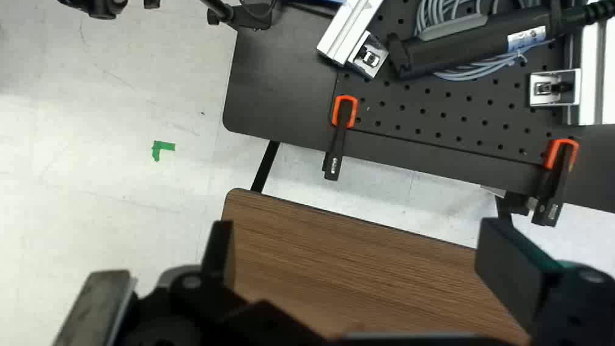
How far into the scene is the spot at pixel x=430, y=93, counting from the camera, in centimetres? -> Estimated at 56.1 centimetres.
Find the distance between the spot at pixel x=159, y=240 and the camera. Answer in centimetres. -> The depth is 148.4 centimetres.
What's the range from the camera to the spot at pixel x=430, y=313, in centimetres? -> About 69.0 centimetres.
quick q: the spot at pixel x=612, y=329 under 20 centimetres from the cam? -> yes
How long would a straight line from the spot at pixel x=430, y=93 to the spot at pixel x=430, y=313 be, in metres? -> About 0.340 metres apart.
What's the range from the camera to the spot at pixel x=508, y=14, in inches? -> 20.1 inches.
